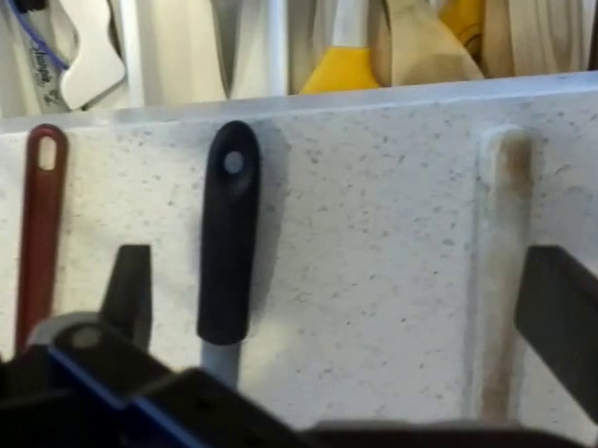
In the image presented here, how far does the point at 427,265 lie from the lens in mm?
372

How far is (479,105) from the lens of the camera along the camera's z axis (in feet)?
1.119

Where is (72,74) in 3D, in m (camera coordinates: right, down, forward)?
(-0.151, -0.101, 0.438)

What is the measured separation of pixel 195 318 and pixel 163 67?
0.618ft

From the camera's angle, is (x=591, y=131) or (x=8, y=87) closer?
(x=591, y=131)

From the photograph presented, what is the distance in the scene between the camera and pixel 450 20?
468 millimetres

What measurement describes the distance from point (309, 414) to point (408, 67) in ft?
0.709

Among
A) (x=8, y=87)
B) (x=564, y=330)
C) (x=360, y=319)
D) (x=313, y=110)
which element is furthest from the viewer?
(x=8, y=87)

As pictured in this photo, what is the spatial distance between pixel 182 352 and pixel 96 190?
0.104 m

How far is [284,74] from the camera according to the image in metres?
0.438

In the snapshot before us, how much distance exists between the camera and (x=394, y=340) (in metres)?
0.387

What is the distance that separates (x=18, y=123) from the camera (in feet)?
1.102

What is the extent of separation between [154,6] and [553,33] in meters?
0.254

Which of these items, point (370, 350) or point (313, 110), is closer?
point (313, 110)

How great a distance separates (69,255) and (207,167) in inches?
3.66

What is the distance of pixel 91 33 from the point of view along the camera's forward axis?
1.417ft

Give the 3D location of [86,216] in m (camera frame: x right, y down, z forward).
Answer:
(-0.109, -0.004, 0.341)

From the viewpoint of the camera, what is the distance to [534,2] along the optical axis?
1.456 ft

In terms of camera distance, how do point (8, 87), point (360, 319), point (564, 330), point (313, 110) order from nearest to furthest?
point (564, 330), point (313, 110), point (360, 319), point (8, 87)

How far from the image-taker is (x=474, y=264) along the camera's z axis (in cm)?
37.4

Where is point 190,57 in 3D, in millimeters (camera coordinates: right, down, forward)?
(-75, -116, 465)

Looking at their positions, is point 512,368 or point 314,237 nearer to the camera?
point 314,237

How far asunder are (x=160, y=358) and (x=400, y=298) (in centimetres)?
13.5
